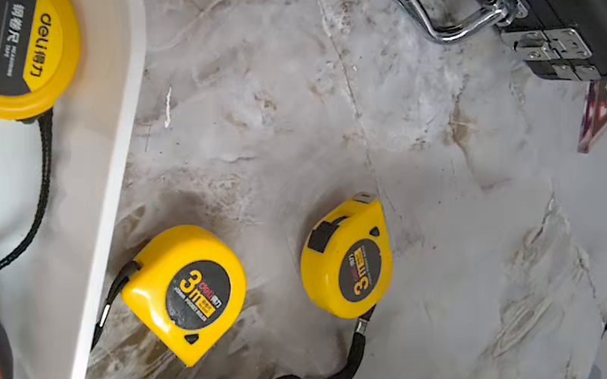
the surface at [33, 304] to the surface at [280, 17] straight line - 7.1 inches
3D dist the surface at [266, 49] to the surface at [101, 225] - 5.5 inches
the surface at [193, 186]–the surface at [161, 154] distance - 1.0 inches
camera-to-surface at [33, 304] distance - 8.1 inches
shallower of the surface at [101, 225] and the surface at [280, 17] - the surface at [101, 225]
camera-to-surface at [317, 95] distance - 11.8 inches
